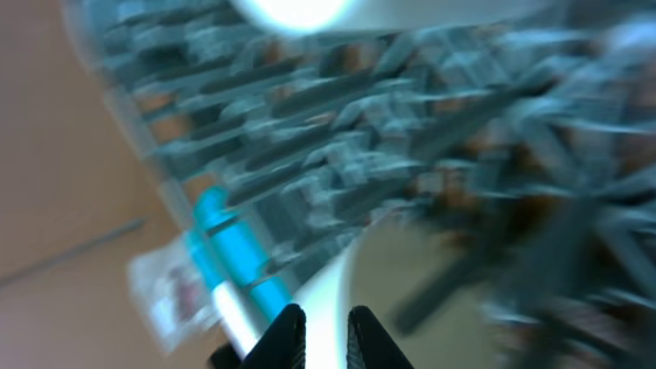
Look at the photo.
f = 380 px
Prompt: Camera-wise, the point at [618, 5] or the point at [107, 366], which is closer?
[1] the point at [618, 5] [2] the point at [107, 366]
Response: [1] the point at [618, 5]

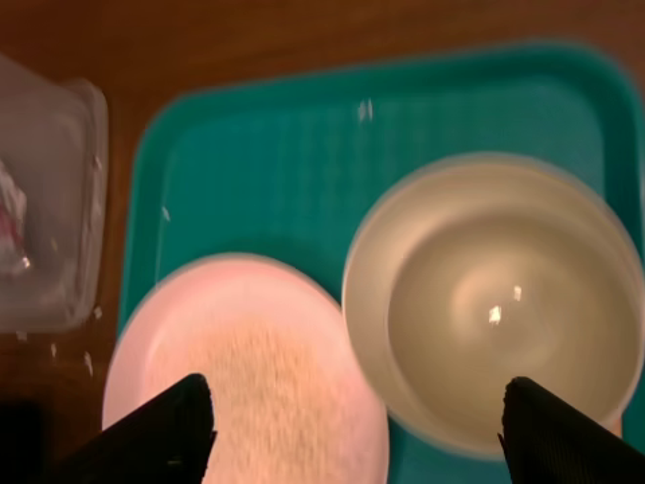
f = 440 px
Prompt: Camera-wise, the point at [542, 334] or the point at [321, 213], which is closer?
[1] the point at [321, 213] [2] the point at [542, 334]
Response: [2] the point at [542, 334]

